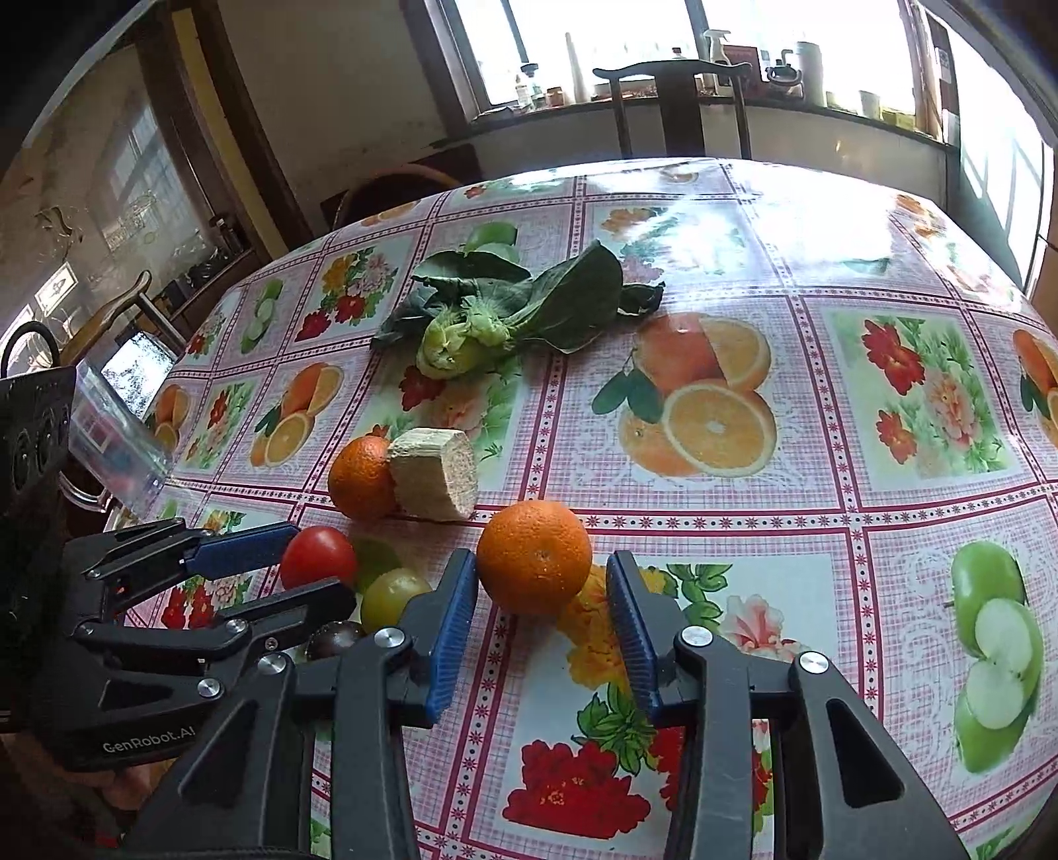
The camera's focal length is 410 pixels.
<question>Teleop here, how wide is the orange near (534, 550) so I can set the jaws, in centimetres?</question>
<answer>Around 3.3 cm</answer>
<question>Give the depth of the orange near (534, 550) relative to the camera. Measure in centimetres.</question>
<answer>Around 11.1 cm</answer>
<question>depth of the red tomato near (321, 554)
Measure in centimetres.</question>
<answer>Around 13.6 cm</answer>
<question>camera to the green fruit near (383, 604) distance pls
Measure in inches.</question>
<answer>Around 4.7 in</answer>
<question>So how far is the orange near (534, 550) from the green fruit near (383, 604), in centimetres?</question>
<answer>Around 5.5 cm</answer>
